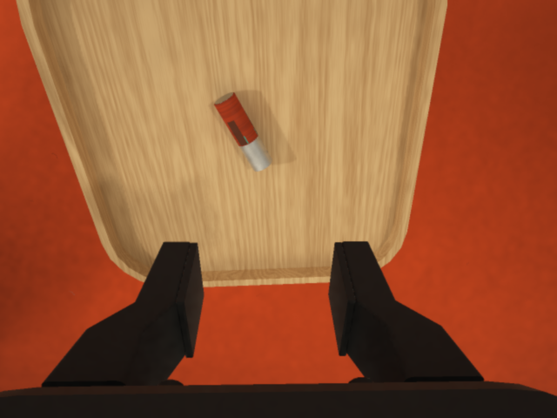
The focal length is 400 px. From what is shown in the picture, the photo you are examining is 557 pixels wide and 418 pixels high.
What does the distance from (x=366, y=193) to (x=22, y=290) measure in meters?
0.29

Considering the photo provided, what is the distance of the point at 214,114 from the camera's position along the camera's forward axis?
0.25m

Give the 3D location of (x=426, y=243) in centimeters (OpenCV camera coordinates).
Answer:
(11.7, 2.7, 31.2)

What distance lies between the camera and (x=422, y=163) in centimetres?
27.2

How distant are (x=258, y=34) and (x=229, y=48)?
0.02 metres

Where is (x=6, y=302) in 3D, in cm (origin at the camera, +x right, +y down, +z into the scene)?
(-23.5, 8.1, 34.2)

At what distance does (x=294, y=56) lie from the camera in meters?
0.23

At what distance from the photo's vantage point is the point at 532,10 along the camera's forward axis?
22.1 centimetres

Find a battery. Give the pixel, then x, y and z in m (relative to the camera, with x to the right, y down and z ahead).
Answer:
[243, 131], at (-0.021, -0.047, 0.240)

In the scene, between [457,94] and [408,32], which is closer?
[408,32]

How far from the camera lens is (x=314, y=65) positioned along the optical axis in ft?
0.76

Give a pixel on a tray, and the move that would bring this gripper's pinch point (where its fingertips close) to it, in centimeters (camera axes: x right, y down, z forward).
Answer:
[295,91], offset (1.4, -9.0, 11.6)

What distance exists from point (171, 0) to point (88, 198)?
5.43 inches

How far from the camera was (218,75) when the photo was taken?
23.5 cm

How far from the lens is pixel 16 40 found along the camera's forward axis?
8.86 inches

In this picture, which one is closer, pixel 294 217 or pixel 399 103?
pixel 399 103

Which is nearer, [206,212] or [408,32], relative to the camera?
[408,32]

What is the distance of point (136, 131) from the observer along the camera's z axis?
9.98 inches

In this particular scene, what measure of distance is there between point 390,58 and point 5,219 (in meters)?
0.29
